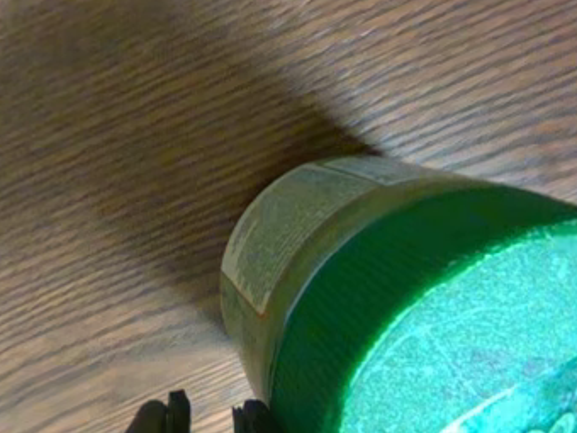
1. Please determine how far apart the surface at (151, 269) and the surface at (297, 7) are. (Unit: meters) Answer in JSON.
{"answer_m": 0.078}
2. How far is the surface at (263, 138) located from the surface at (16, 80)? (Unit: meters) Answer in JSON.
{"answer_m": 0.064}
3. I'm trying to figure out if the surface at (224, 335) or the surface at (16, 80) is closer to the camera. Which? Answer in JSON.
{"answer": "surface at (16, 80)"}
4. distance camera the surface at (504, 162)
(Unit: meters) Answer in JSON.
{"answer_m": 0.167}
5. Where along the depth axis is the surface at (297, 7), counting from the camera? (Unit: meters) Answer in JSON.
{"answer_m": 0.143}
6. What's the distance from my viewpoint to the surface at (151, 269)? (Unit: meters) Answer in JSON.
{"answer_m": 0.145}
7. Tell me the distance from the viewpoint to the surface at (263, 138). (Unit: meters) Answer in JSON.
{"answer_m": 0.147}
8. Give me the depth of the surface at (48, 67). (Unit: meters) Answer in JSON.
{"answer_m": 0.129}
